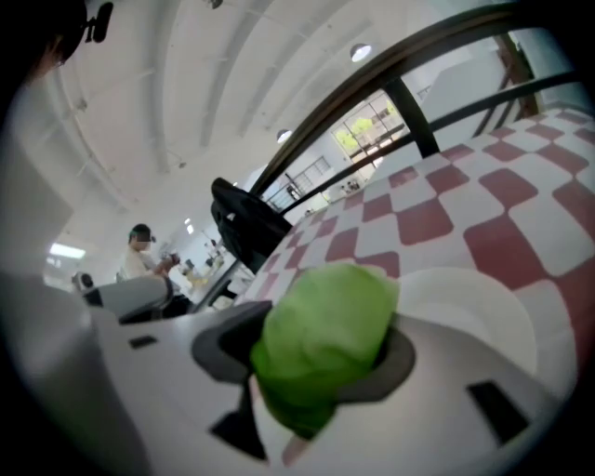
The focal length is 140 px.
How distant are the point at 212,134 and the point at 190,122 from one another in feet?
3.004

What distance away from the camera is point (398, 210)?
20.4 cm

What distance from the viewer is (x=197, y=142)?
2.733 m

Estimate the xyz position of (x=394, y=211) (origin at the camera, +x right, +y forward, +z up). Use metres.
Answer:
(0.159, 0.209, 0.038)

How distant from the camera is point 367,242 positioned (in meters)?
0.207

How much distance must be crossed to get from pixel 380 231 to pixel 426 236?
7.2cm

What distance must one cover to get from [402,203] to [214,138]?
4703 mm

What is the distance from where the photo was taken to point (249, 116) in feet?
10.671

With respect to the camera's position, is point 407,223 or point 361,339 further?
point 407,223

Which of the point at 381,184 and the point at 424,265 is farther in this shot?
the point at 381,184

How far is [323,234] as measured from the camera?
13.19 inches

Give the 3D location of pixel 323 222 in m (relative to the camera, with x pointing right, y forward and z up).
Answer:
(0.063, 0.394, 0.032)

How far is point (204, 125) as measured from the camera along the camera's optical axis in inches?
96.80

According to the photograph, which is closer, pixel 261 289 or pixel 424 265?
pixel 424 265

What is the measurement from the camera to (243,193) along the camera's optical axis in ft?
1.866

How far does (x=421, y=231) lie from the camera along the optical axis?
144 millimetres

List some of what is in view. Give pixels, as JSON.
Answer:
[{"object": "vegetable", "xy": [320, 339]}]

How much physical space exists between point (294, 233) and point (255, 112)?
4.652 metres
